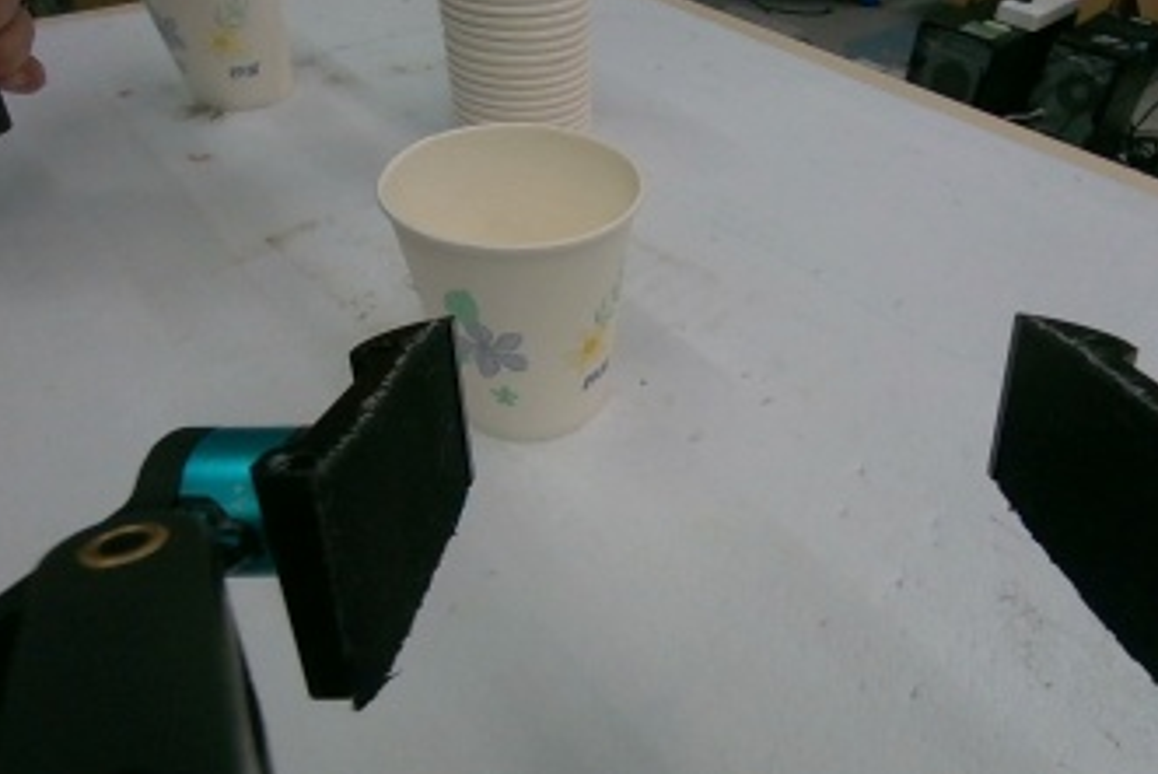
Width of the cup at x=509, y=197 please.
(A) 6.5 cm (B) 4.2 cm (C) 9.9 cm
Answer:
A
Tell me how long the cup at x=509, y=197 is, end to end.
(A) 5.3 cm (B) 17.9 cm (C) 9.7 cm (D) 2.8 cm
Answer:
C
